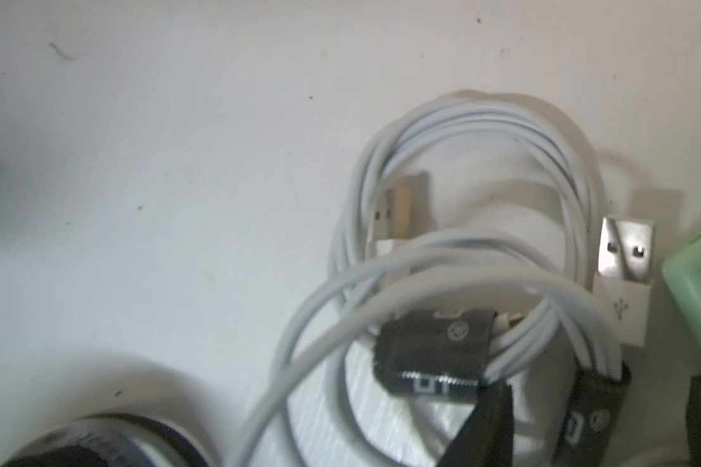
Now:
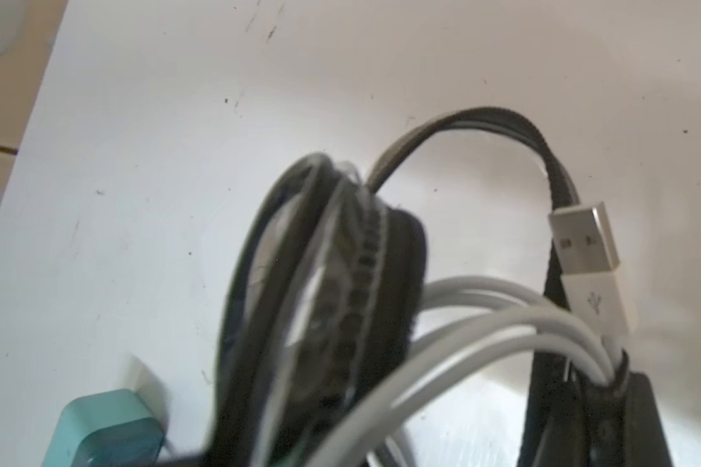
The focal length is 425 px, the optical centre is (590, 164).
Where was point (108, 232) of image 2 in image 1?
out of view
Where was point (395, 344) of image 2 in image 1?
moved
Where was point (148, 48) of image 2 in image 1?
out of view
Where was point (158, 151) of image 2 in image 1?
out of view
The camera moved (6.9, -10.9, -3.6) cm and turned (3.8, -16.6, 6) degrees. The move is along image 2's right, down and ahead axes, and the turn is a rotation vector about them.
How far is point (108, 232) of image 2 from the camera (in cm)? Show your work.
In image 1: out of view, so can't triangulate
Depth by eye ≈ 28.2 cm
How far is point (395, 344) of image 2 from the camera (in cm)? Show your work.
In image 1: it moved, so can't triangulate
Depth by eye ≈ 8.5 cm
